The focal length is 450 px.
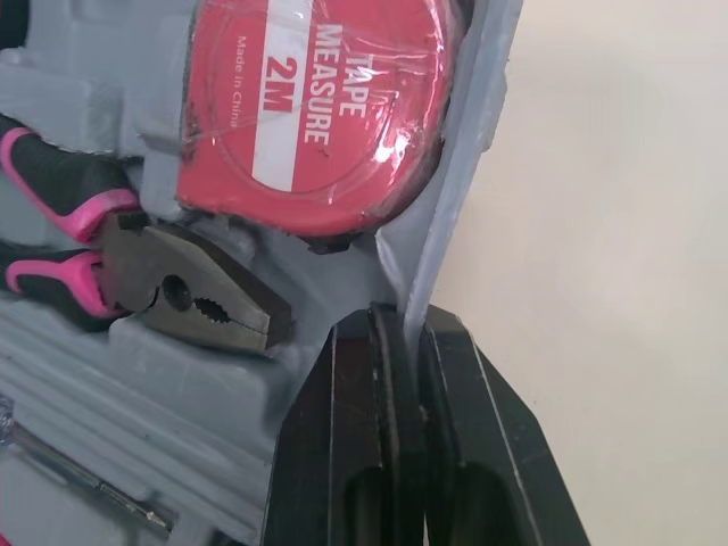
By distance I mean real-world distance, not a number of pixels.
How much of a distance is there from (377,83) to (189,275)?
0.059 meters

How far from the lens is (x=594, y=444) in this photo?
108 mm

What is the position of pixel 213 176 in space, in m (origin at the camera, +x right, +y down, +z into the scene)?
(-0.032, -0.020, 0.094)

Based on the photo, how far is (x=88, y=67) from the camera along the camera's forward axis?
129mm

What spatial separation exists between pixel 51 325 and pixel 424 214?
0.385 ft

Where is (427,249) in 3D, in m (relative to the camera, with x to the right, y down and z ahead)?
(0.011, -0.004, 0.081)

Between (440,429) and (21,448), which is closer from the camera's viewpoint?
(440,429)

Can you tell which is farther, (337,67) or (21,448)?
(21,448)

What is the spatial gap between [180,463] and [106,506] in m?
0.027

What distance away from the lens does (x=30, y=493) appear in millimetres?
124

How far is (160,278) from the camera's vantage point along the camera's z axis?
4.20 inches

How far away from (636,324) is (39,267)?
0.168 meters

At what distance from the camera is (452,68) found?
81mm

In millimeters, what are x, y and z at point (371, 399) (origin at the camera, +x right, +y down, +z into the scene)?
(1, 18, 64)

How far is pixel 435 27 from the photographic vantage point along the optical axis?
0.079 m

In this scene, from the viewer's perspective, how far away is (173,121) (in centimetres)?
9.9

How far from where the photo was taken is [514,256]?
131mm

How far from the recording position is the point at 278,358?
10.8cm

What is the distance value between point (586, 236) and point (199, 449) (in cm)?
12.0

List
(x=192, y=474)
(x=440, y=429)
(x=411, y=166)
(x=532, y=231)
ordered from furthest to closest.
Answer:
(x=532, y=231)
(x=192, y=474)
(x=411, y=166)
(x=440, y=429)

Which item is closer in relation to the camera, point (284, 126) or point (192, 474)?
point (284, 126)

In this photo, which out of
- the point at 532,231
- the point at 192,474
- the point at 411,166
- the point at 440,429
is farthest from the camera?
the point at 532,231

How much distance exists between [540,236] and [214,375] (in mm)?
98
